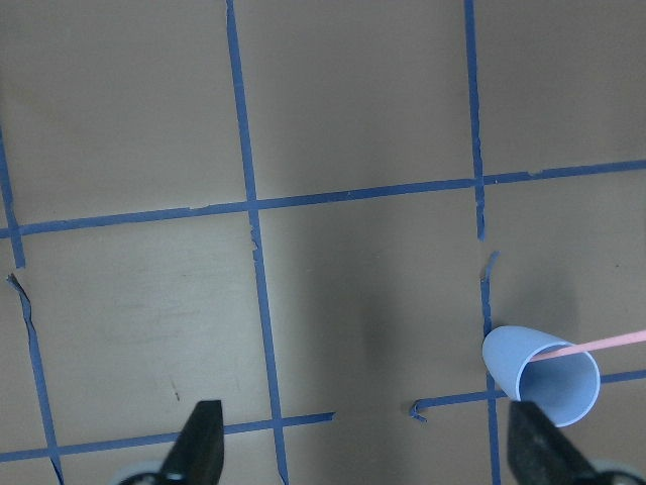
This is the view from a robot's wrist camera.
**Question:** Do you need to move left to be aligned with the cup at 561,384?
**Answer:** no

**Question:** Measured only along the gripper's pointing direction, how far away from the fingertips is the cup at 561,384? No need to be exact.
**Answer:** 11 inches

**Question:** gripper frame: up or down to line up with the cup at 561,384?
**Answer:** down

